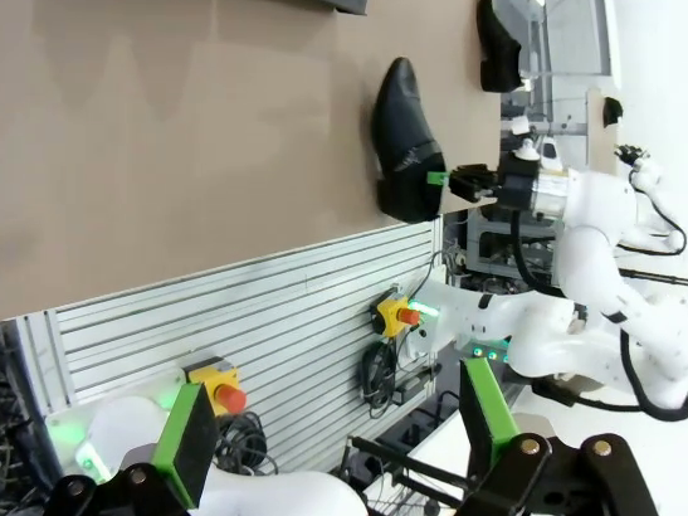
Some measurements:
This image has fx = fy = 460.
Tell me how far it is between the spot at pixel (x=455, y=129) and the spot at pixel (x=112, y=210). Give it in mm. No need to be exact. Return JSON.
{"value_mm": 761}
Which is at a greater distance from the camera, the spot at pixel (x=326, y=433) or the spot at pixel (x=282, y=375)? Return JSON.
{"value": "spot at pixel (x=326, y=433)"}
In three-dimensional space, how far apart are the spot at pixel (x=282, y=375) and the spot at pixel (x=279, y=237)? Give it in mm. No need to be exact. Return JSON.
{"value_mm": 357}
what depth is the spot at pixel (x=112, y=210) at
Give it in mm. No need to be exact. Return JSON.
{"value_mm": 443}
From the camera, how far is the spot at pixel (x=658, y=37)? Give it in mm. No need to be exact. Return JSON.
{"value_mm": 2902}
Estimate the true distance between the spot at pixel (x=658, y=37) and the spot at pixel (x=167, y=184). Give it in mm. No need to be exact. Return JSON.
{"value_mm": 4154}
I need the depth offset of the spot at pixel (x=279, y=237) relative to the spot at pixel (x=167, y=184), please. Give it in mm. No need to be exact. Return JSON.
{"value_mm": 146}
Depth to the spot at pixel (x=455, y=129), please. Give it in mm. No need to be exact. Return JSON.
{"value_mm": 970}
